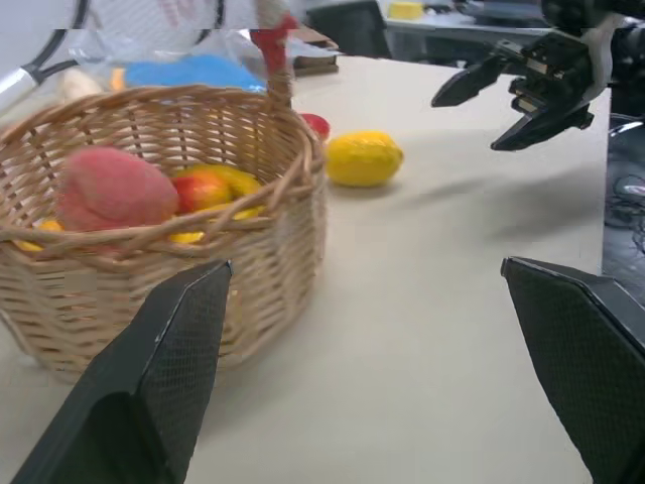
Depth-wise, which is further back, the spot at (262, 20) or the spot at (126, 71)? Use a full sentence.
When the spot at (262, 20) and the spot at (126, 71) are compared by camera distance, the farther is the spot at (126, 71).
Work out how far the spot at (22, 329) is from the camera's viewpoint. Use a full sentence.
The spot at (22, 329) sits 8.1 in from the camera.
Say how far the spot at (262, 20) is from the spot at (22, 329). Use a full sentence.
The distance from the spot at (262, 20) to the spot at (22, 329) is 8.2 in.
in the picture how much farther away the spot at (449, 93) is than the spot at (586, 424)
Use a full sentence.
Seen from the camera, the spot at (449, 93) lies further off than the spot at (586, 424) by about 12.4 in.
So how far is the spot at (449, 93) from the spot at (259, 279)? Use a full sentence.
A string stretched from the spot at (449, 93) to the spot at (259, 279) would measure 11.6 in.
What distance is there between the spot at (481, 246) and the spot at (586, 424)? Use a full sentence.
As the crow flies, the spot at (481, 246) to the spot at (586, 424) is 10.4 in.
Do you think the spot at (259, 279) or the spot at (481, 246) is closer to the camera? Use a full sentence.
From the camera's viewpoint, the closer of the spot at (259, 279) and the spot at (481, 246) is the spot at (259, 279).
